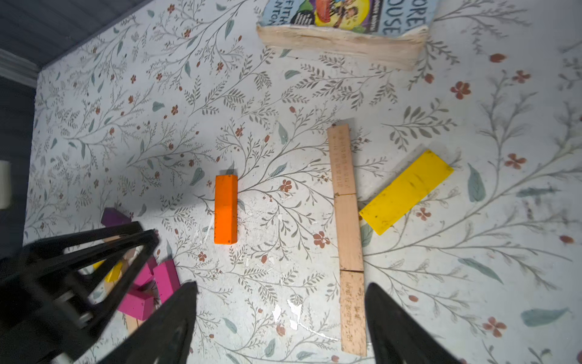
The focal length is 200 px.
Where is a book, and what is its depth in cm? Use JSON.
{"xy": [340, 44], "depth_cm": 23.3}
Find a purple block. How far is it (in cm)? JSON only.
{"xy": [112, 217], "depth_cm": 36.9}
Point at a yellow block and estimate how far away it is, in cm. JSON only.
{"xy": [406, 190], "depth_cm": 20.5}
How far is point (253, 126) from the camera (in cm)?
29.6
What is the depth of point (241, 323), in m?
0.273
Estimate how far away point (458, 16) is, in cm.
21.5
